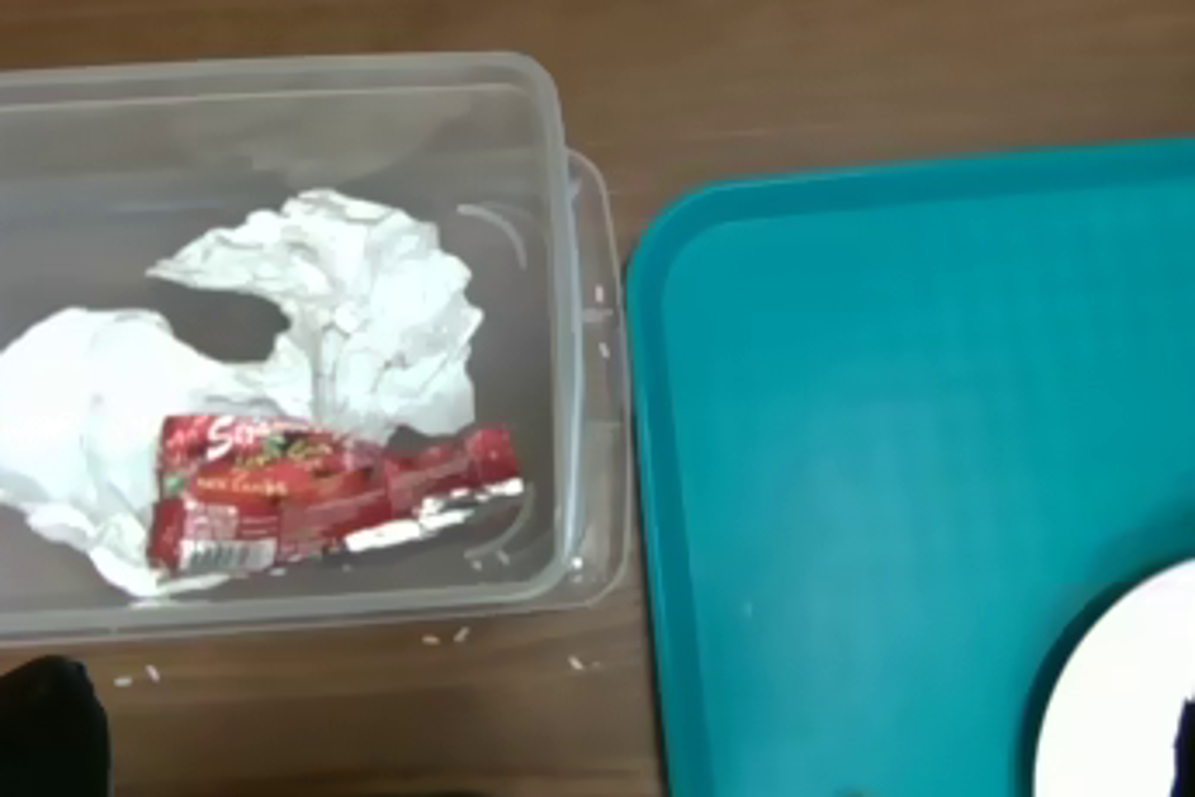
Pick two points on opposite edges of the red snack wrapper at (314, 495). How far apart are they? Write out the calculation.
Real size ≈ 12.9 cm
Edge pixels: (161, 495), (510, 495)
Apparent size = 510 − 161 = 349 px
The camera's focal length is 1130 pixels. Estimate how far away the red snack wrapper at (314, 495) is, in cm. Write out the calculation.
Depth = focal length × real size ÷ apparent size = 1130 × 12.9 ÷ 349 = 41.8 cm
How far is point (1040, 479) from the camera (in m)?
0.45
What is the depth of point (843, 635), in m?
0.44
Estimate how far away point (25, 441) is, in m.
0.42
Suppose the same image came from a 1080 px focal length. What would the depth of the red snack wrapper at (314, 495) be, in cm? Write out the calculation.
Depth = focal length × real size ÷ apparent size = 1080 × 12.9 ÷ 349 = 39.9 cm
